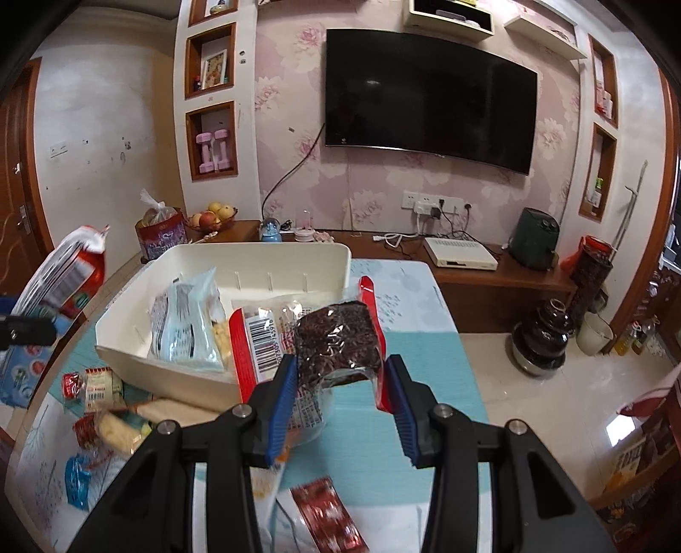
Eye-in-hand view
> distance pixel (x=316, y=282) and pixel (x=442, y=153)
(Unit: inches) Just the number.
41.1
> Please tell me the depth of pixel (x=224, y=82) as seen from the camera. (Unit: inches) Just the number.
32.9
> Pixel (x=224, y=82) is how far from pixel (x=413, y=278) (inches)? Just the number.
48.6
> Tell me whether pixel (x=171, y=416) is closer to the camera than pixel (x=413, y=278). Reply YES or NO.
YES.
